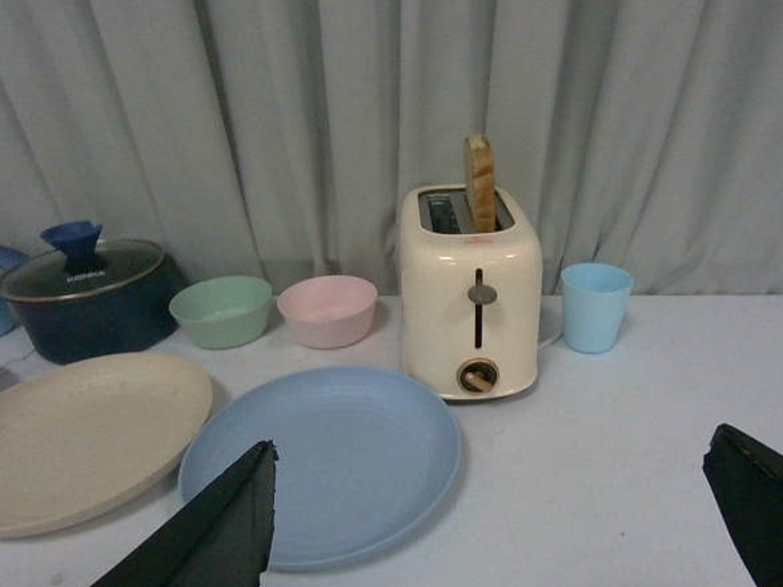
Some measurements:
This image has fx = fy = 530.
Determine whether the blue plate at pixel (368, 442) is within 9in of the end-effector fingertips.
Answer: no
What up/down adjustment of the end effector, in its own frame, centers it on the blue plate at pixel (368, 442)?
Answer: down by 10.1in
